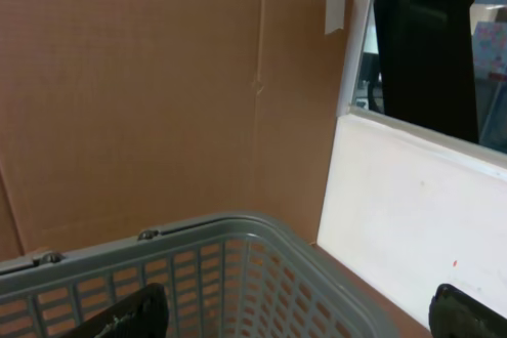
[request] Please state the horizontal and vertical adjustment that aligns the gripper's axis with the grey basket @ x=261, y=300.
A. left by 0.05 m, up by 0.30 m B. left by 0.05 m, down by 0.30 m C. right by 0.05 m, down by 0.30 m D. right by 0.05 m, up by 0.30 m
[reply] B
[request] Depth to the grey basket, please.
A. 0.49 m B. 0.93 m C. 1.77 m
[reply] A
